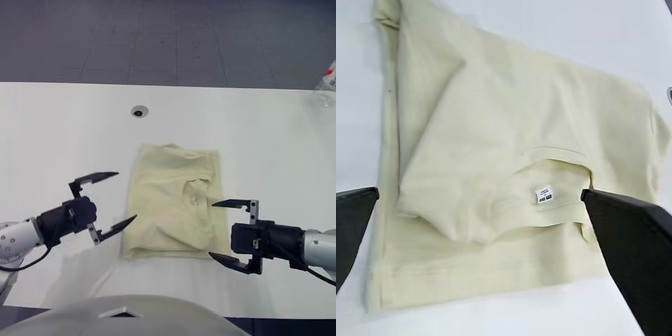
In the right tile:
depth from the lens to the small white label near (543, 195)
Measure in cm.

20.7

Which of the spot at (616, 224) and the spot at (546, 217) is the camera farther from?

spot at (546, 217)

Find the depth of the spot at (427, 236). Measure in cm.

15.3

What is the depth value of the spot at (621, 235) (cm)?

7.5

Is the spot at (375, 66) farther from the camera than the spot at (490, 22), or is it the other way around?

spot at (490, 22)

